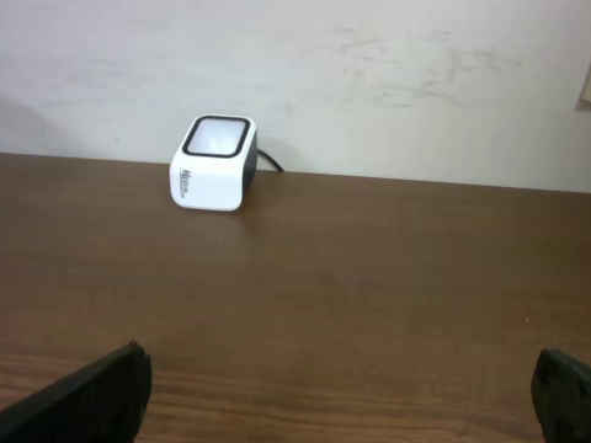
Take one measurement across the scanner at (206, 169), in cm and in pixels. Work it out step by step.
True size ~ 12.9 cm
Opposite edges: (170, 191), (257, 139)
Size in the image = sqrt((257 - 170)**2 + (191 - 139)**2) = 101 px
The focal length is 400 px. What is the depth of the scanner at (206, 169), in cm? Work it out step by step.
Depth = focal length * true size / size in the image = 400 * 12.9 / 101 = 51.1 cm
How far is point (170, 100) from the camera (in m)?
0.586
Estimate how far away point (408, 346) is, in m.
0.329
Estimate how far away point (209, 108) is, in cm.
59.0
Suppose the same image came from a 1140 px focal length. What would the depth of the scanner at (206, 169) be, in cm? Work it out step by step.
Depth = focal length * true size / size in the image = 1140 * 12.9 / 101 = 145.6 cm
